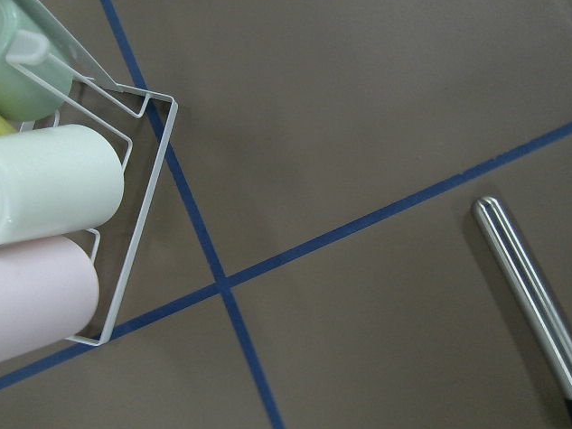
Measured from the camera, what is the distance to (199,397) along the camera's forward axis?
0.358 m

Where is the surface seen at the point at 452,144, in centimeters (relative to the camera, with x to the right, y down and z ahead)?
(15.2, -6.4, 38.4)

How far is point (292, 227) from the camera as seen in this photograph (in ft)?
1.236

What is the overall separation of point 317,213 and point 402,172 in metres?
0.086

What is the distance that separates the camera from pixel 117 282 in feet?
1.222

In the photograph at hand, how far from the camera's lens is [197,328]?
0.366m

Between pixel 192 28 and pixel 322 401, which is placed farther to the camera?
pixel 192 28

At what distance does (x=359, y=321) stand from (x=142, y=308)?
19.0 centimetres

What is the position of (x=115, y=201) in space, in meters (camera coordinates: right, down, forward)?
(-0.118, -0.009, 0.292)

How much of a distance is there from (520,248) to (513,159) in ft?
0.268

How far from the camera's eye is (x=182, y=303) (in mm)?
370

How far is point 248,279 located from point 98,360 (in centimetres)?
14.7

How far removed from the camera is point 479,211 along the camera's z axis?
370 millimetres

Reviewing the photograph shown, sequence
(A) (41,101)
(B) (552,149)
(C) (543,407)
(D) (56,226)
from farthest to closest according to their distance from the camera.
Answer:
(B) (552,149), (C) (543,407), (A) (41,101), (D) (56,226)

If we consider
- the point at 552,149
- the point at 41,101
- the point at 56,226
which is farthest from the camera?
the point at 552,149

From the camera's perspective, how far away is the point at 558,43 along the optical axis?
1.298 feet

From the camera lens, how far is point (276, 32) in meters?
0.404

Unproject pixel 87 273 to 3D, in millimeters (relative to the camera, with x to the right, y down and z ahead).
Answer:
(-133, 39, 282)

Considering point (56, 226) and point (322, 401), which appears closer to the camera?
point (56, 226)

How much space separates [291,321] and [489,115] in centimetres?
26.1

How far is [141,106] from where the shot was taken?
1.298 feet

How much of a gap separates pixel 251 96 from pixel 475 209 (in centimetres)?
22.8

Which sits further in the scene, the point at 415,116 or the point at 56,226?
the point at 415,116
